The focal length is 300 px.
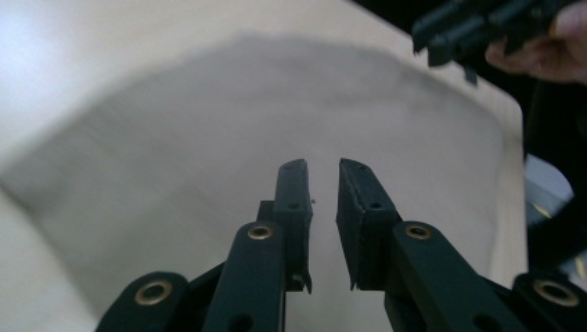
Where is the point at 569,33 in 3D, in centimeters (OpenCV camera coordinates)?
(19.5, -9.4, 21.2)

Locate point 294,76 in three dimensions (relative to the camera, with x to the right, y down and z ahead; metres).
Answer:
(0.000, -0.095, 0.319)

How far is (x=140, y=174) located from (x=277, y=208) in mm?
155

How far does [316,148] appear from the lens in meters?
0.265

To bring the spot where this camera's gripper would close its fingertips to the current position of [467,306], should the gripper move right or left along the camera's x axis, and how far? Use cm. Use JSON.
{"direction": "right", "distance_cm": 1.8}

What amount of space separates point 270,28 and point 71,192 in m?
0.280

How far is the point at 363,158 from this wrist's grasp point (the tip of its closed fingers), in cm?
17.2

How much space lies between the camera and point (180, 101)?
250 millimetres

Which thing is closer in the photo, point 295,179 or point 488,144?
point 295,179

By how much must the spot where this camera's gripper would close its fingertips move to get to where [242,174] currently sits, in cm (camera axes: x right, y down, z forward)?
(-4.8, -0.1, 11.2)

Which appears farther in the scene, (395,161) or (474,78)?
(474,78)

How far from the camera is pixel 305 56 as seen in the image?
349 mm

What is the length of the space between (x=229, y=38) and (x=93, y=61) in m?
0.134

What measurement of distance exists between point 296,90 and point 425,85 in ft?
0.650

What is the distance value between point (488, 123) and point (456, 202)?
17.3 centimetres

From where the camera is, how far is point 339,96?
0.323m

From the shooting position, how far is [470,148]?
1.114 ft

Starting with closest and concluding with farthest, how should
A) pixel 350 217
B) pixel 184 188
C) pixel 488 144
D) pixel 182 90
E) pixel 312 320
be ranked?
1. pixel 350 217
2. pixel 312 320
3. pixel 184 188
4. pixel 182 90
5. pixel 488 144

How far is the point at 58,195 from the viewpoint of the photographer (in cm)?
17.7

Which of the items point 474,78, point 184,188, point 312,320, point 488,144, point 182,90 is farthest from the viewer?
point 474,78

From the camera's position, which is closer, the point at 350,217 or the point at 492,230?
the point at 350,217

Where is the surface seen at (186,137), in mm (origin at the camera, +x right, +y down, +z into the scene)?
(-82, -22, 230)

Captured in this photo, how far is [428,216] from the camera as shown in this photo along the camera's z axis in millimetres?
258

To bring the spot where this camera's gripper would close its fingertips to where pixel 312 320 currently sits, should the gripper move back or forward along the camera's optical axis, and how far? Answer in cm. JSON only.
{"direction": "forward", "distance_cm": 6.5}

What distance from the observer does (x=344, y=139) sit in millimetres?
284

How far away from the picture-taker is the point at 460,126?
0.361 meters

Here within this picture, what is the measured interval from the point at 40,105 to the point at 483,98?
503mm
